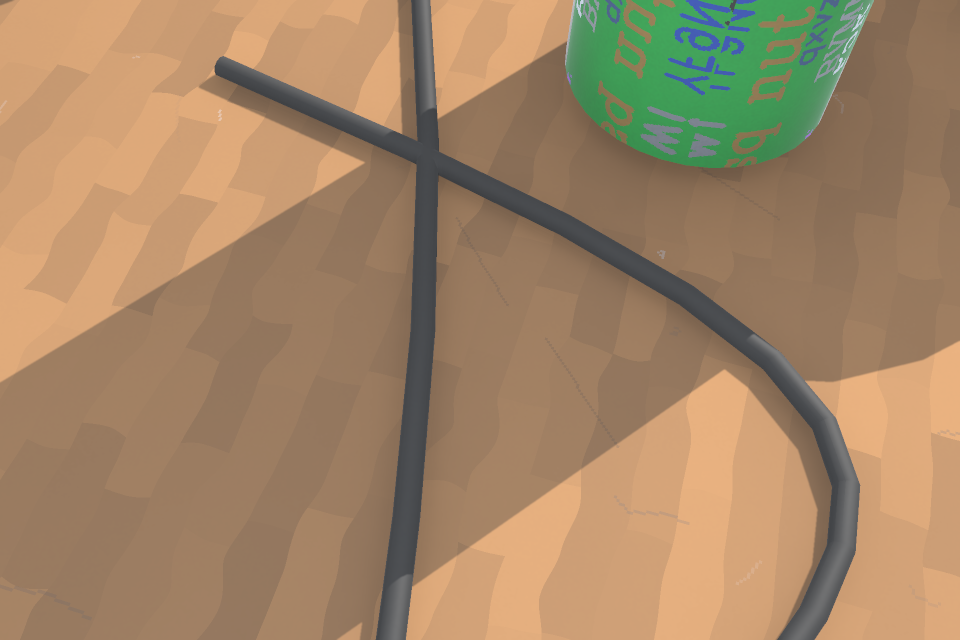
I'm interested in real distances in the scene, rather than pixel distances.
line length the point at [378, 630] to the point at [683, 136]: 124 mm
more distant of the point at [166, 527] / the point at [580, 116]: the point at [580, 116]
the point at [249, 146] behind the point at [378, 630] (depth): 65 mm
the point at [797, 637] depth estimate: 174 mm
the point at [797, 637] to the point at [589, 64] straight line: 129 mm
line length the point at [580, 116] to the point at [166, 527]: 135 mm
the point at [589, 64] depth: 231 mm
